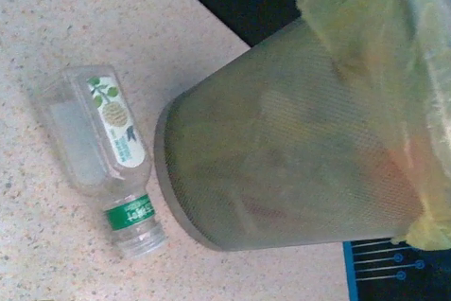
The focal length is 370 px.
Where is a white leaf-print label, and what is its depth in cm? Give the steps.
Location: (129, 150)
Endpoints: (100, 77), (135, 166)
Apparent size = √((135 − 100)² + (166 − 77)²) = 96 px
Actual size ≈ 7.7 cm
Distance from the camera = focal length × actual size / apparent size = 370 × 7.7 / 96 = 29.7 cm
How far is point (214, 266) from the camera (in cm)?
44.0
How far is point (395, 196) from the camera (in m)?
0.273
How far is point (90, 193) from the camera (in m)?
0.329
